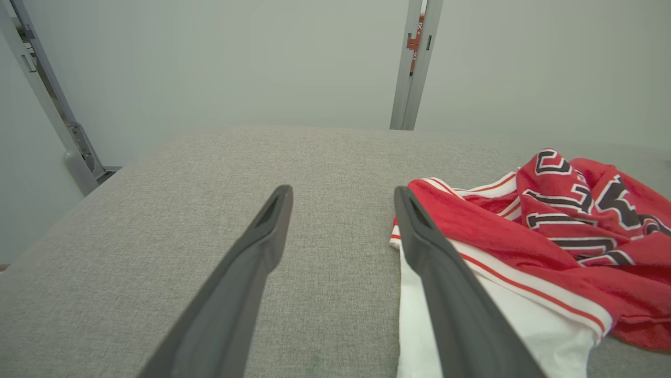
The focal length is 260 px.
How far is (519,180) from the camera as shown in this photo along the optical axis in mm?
240

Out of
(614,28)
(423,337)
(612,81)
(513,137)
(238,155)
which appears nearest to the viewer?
(423,337)

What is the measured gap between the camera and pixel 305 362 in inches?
6.29

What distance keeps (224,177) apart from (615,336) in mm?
384

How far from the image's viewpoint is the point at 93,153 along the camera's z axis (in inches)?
31.81

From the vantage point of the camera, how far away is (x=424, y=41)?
2.129 feet

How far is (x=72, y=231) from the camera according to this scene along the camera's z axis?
0.800 feet

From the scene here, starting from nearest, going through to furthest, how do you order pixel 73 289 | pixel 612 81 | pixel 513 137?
pixel 73 289, pixel 513 137, pixel 612 81

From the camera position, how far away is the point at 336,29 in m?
0.630

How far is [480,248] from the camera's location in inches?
8.15

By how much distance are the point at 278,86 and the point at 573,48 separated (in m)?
0.797

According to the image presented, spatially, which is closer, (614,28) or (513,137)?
(513,137)

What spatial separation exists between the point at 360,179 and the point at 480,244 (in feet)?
0.480

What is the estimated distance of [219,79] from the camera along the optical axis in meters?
0.693

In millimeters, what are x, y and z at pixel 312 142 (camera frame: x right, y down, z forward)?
(-35, -60, 394)

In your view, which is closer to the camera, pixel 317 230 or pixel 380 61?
pixel 317 230

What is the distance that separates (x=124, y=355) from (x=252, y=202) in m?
0.152

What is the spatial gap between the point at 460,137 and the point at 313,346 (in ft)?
1.334

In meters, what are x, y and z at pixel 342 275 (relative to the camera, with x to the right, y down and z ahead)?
(0.005, 0.076, 0.205)

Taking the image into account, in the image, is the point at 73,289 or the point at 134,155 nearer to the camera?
the point at 73,289

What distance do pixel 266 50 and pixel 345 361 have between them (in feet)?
2.281

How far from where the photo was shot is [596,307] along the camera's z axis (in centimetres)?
15.7

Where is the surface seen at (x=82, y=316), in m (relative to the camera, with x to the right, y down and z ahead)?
(-0.182, 0.098, 0.173)
